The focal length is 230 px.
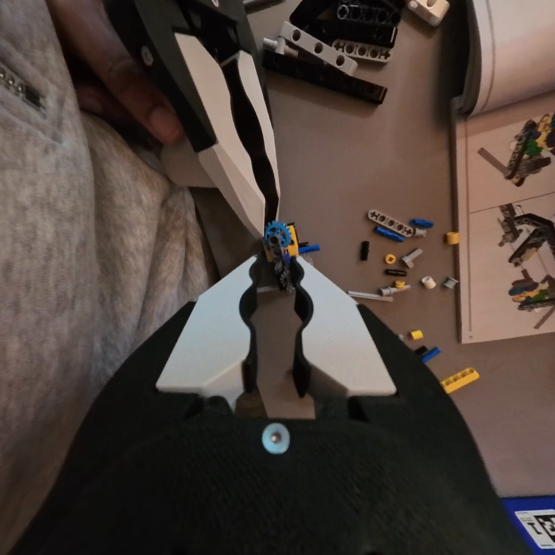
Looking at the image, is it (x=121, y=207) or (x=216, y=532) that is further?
(x=121, y=207)

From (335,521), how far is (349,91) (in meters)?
0.21

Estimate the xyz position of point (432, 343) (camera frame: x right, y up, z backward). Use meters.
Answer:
(0.146, -0.062, -0.220)

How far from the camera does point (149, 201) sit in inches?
5.96

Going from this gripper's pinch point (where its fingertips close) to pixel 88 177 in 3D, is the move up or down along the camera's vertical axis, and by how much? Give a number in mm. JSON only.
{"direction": "up", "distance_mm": 30}

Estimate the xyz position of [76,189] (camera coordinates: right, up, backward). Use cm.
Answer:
(-8.4, 3.7, -9.7)

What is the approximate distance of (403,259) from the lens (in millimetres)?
192

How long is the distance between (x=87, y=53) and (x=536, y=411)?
43.5cm

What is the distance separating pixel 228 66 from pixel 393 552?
18.5cm

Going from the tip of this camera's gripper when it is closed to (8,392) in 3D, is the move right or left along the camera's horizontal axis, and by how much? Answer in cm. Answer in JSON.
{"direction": "left", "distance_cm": 8.5}

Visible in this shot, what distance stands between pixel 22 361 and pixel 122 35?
0.397 feet

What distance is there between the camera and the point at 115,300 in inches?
4.84

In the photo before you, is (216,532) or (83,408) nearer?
(216,532)

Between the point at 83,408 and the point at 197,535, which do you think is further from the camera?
the point at 83,408

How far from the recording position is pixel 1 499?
0.08 m

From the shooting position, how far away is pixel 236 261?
0.698 ft

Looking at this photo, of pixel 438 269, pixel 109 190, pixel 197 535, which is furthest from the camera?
pixel 438 269

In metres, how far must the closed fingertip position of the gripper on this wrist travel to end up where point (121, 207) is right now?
0.09

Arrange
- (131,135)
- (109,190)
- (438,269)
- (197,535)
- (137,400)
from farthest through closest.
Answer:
(438,269) → (131,135) → (109,190) → (137,400) → (197,535)

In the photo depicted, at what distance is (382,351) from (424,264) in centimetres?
15.6

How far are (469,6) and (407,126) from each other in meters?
0.06

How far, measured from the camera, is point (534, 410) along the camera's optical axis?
0.760 ft

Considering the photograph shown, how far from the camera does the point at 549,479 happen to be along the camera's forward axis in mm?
258

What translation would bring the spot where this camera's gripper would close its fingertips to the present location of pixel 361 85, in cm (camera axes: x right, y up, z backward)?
(5.6, 11.3, -0.2)

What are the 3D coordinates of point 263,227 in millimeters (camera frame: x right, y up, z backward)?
(-9, 33, -153)

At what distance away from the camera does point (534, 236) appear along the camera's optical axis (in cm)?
17.7

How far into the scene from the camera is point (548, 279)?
0.19 meters
